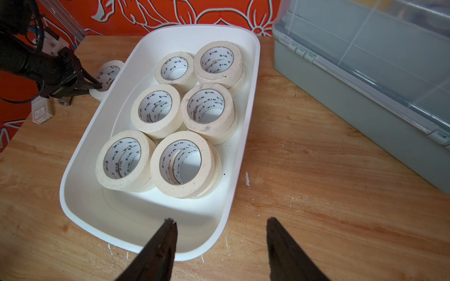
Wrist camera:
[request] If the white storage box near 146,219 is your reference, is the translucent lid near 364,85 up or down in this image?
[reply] up
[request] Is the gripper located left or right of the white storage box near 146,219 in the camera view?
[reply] right
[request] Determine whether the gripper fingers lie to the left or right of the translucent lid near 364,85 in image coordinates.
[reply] left
